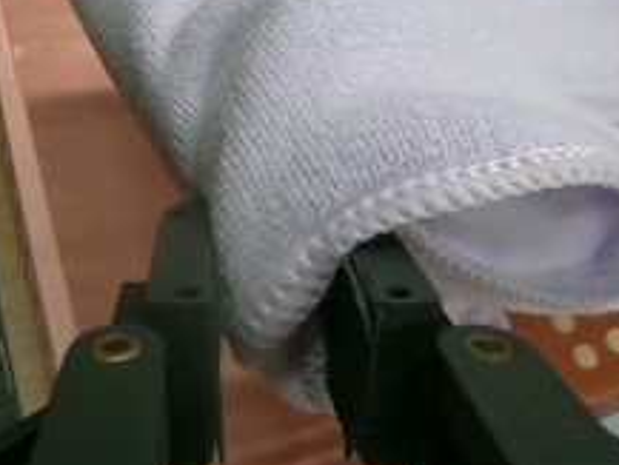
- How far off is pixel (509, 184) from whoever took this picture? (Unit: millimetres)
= 91
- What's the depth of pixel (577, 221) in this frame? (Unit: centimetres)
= 14.4
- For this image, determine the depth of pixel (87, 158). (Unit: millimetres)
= 239
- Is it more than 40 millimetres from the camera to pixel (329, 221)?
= yep
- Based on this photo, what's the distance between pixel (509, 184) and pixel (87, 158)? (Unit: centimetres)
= 19.0
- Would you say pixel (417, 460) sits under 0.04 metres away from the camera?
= nope
